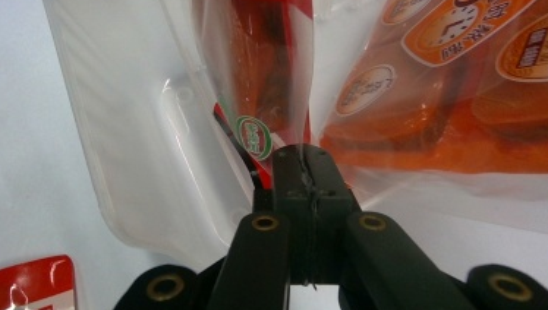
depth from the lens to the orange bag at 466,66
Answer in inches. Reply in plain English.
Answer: The orange bag at 466,66 is at a depth of 4.7 inches.
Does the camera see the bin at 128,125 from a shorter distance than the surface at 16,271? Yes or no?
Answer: No.
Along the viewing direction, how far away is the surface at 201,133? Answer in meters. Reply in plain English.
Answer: In camera coordinates, the surface at 201,133 has a depth of 0.196 meters.
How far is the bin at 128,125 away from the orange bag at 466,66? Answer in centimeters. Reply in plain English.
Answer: The Euclidean distance from the bin at 128,125 to the orange bag at 466,66 measures 18.3 centimeters.
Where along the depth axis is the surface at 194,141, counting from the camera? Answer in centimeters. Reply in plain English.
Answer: From the viewpoint of this photo, the surface at 194,141 is 19.4 centimeters away.
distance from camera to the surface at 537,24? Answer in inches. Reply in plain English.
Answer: The distance from the camera to the surface at 537,24 is 4.2 inches.
